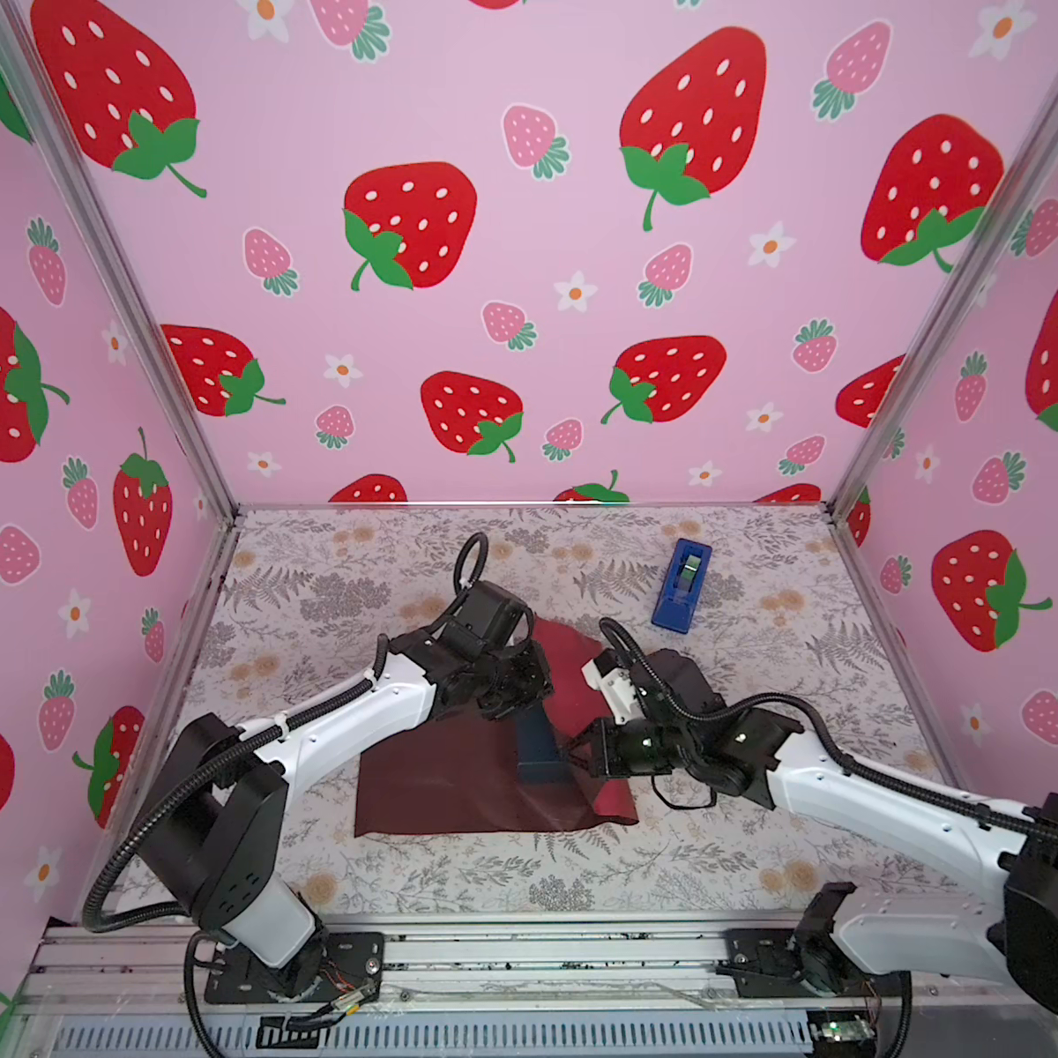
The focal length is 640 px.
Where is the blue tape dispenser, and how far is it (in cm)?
(677, 599), 102.0 cm
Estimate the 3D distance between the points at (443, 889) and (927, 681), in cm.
82.1
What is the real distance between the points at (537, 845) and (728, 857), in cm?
24.9
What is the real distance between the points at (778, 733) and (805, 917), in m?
0.257
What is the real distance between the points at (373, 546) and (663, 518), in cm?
55.0
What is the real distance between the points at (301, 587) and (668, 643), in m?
0.634
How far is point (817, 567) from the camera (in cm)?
115.6
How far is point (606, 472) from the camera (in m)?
1.226
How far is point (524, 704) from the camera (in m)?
0.777
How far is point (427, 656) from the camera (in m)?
0.624
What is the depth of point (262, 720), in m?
0.493
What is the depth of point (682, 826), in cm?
86.0
